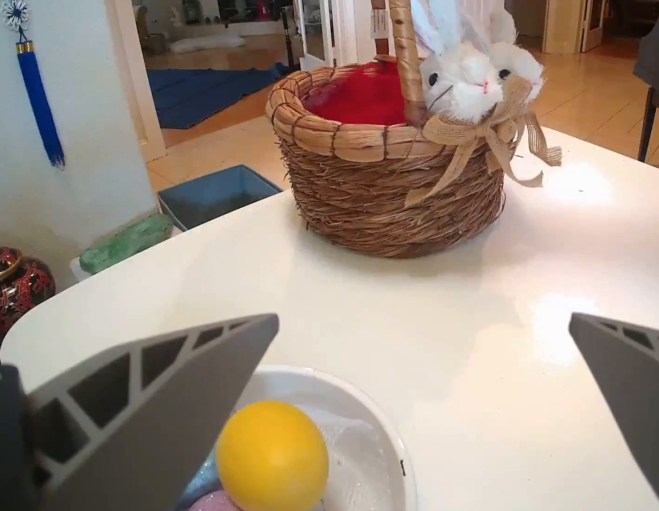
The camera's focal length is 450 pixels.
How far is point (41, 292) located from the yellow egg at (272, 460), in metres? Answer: Estimated: 1.165 m.
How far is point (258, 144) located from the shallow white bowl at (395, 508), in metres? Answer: Estimated: 2.828 m.
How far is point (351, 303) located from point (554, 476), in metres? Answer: Estimated: 0.179 m.
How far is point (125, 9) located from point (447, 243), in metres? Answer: Estimated: 2.670 m.
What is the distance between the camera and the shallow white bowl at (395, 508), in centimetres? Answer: 18.1 cm or so.
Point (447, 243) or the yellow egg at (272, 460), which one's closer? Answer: The yellow egg at (272, 460) is nearer the lens.
